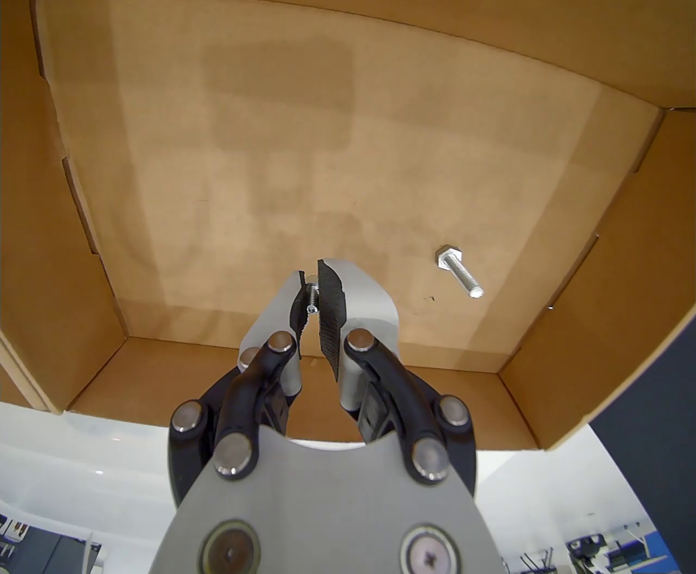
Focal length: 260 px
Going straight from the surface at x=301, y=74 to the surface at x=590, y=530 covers 418.8 cm.
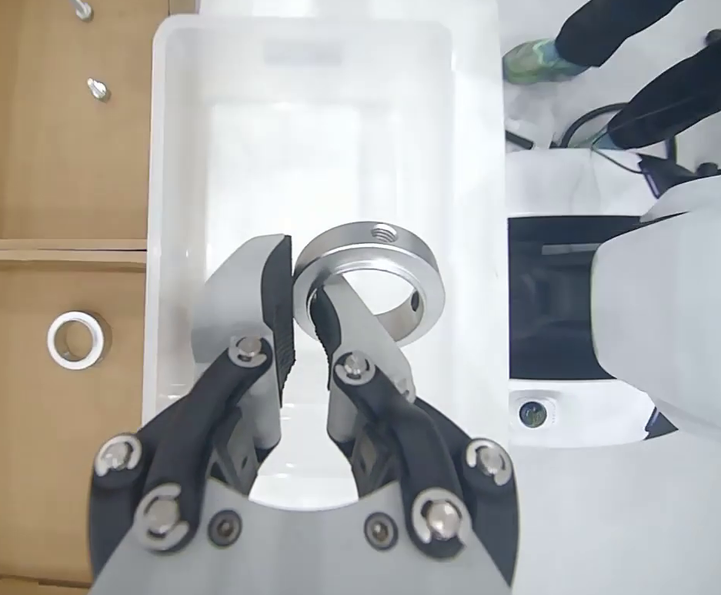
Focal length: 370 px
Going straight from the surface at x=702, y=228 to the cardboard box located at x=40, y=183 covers 55.0 cm.
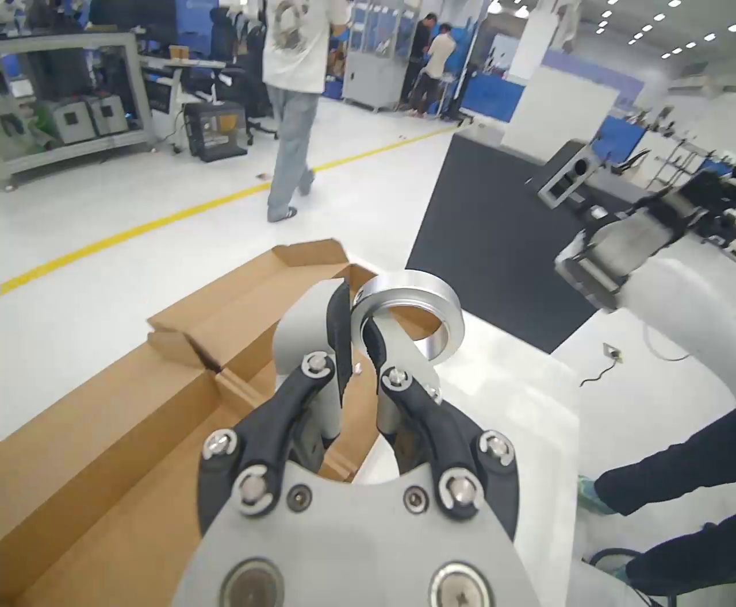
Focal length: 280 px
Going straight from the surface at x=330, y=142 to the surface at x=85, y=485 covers 395.0 cm.
